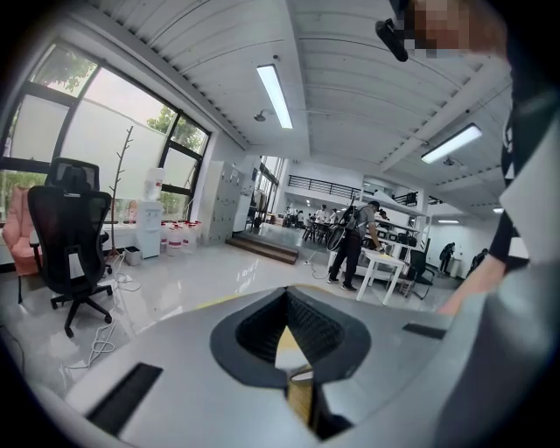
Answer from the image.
Prompt: Distance of point column 213, row 124 from the lens?
A) 4.12 meters B) 2.31 meters
Response: B) 2.31 meters

Prompt: What's the distance from my viewpoint to point column 354, row 226?
A) 1.00 meters B) 0.50 meters C) 1.99 meters D) 3.97 meters
Response: C) 1.99 meters

Prompt: Which is farther from the spot the photo was taken from, point column 256, row 150 or point column 334, row 245?
A) point column 334, row 245 B) point column 256, row 150
Response: B) point column 256, row 150

Prompt: I'd like the distance from the camera to point column 220, row 140.
A) 1.26 meters B) 2.67 meters C) 12.10 meters D) 5.69 meters
Response: B) 2.67 meters

